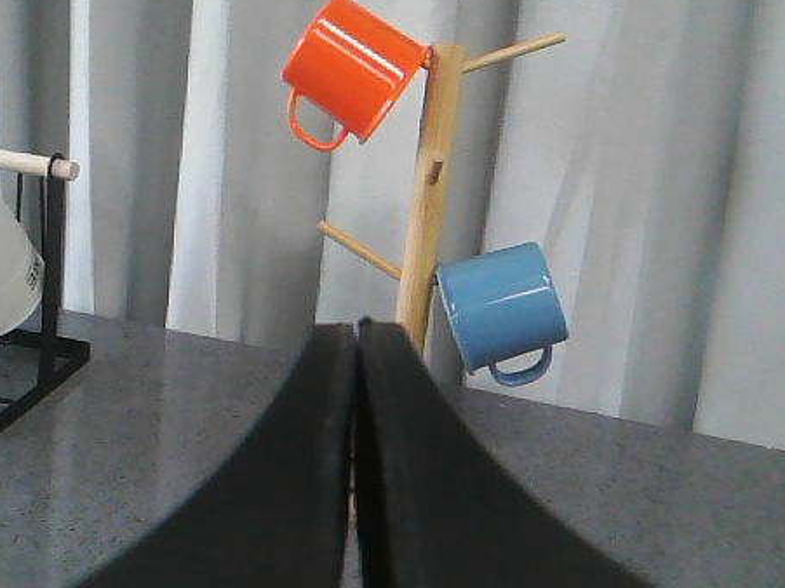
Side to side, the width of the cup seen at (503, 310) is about 68 millimetres.
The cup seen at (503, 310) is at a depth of 529 millimetres.
